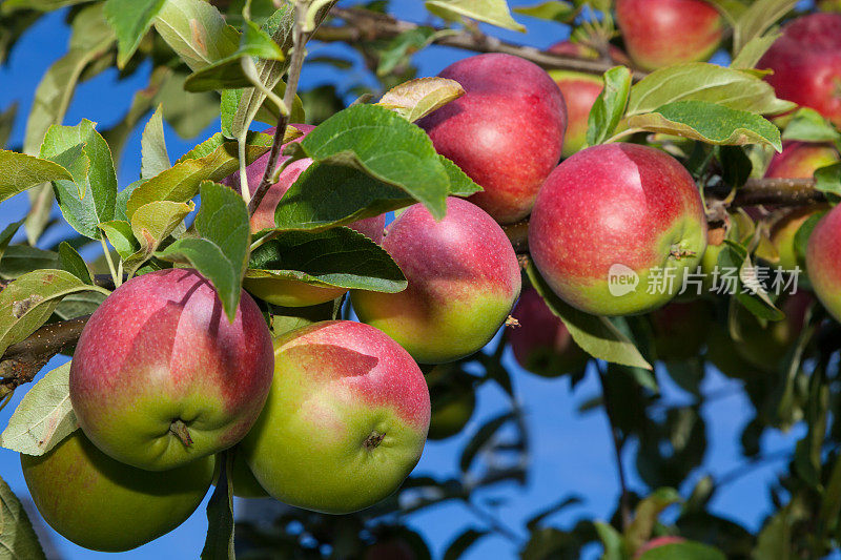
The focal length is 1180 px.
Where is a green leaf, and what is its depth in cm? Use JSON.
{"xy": [705, 89], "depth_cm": 53.9}
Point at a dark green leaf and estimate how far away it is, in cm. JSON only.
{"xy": [218, 243], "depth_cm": 40.5}
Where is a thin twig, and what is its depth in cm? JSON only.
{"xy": [615, 448], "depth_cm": 72.5}
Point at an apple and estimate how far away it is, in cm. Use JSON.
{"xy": [169, 371], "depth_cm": 40.9}
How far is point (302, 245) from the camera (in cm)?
44.6
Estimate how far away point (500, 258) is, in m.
0.492
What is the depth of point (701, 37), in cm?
81.2
